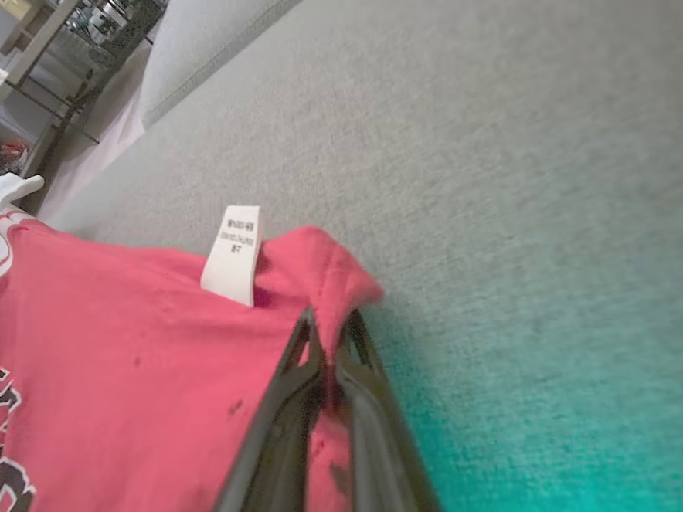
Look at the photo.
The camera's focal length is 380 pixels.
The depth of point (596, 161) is 105 mm.
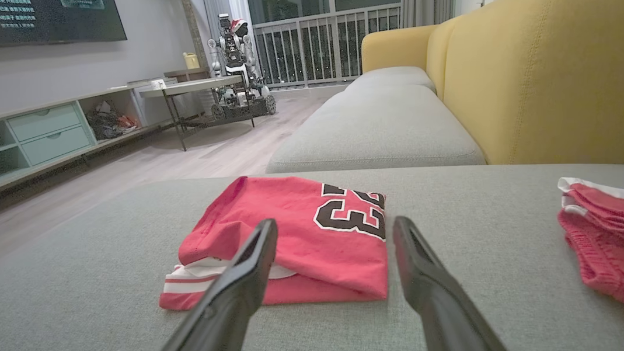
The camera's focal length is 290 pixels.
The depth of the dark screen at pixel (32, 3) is 1999 mm.
